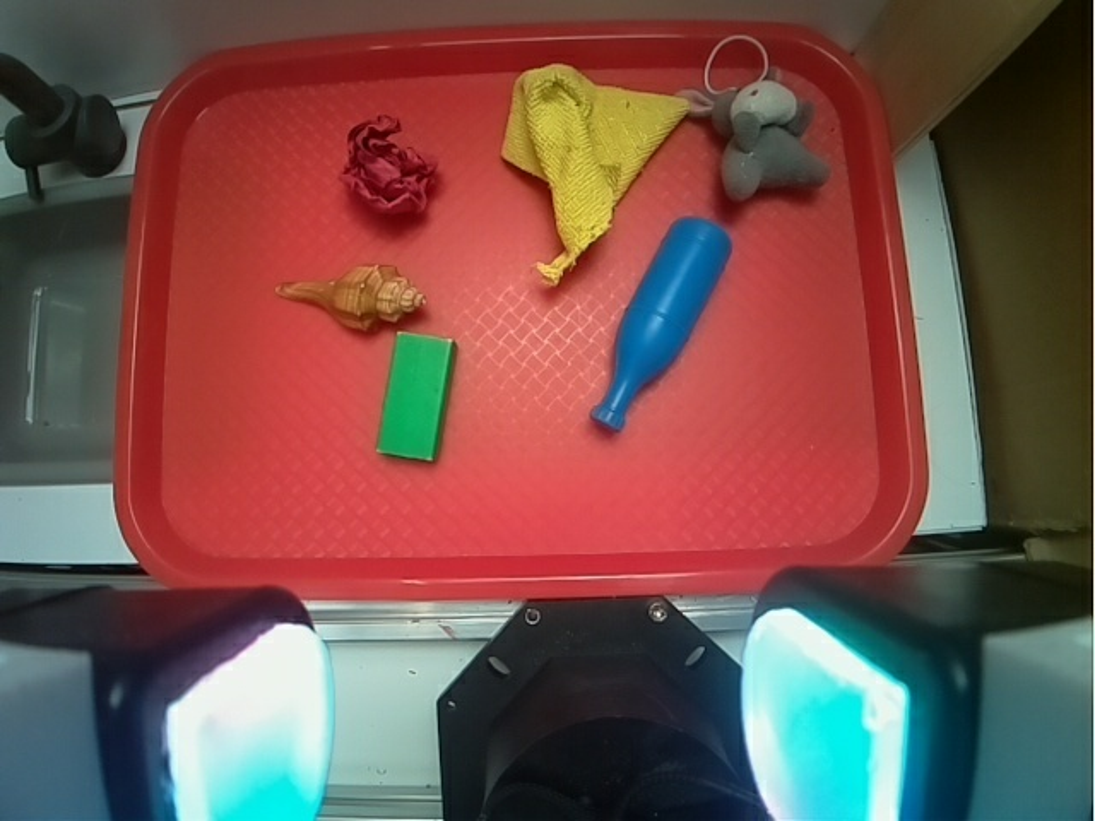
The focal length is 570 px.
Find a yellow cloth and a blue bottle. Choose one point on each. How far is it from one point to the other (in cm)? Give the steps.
Yellow cloth: at (584, 151), depth ≈ 26.3 cm
Blue bottle: at (662, 320), depth ≈ 27.1 cm
Gap in the image plane ≈ 8.8 cm
Depth gap = 27.1 - 26.3 = 0.8 cm
Distance = sqrt(gap in the image plane^2 + depth gap^2) = sqrt(8.8^2 + 0.8^2) = 8.8 cm
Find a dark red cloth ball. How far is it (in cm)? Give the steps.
Position in the image: (385, 166)
Opposite edges: (352, 129), (420, 213)
Size in pixels = sqrt((420 - 352)^2 + (213 - 129)^2) = 108 px
Real size ≈ 5.1 cm
Distance = focal length * real size / size in pixels = 570 * 5.1 / 108 = 26.9 cm
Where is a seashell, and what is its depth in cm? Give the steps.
Position in the image: (363, 298)
Opposite edges: (346, 275), (358, 330)
Size in pixels = sqrt((358 - 346)^2 + (330 - 275)^2) = 56 px
Real size ≈ 2.8 cm
Distance = focal length * real size / size in pixels = 570 * 2.8 / 56 = 28.5 cm
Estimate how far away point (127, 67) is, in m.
0.309
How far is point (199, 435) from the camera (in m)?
0.296
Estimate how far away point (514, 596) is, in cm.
27.4
